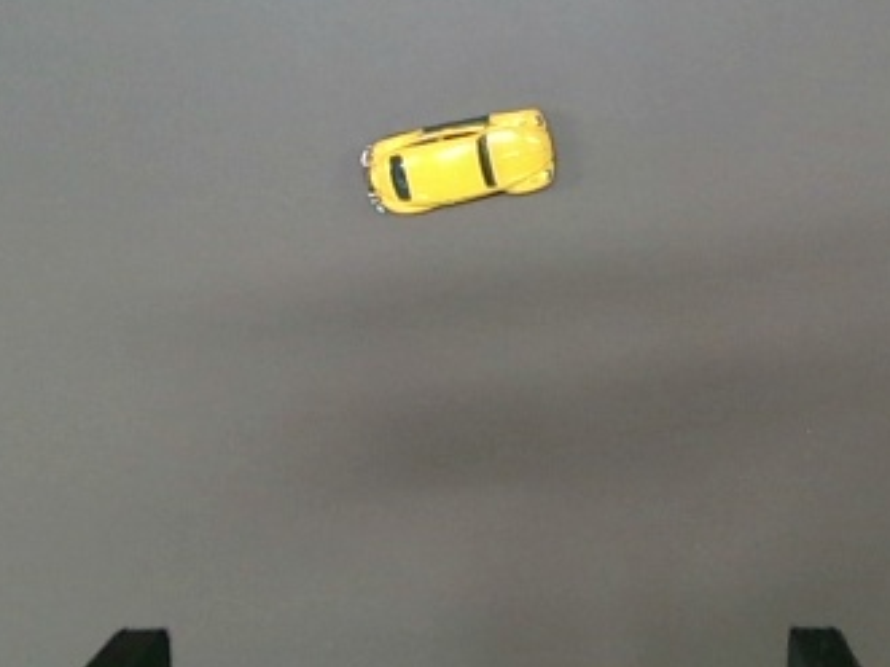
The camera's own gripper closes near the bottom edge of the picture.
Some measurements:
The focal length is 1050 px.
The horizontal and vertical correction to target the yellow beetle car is 0.061 m left and 0.070 m up.
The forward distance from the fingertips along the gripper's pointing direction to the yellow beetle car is 0.428 m.
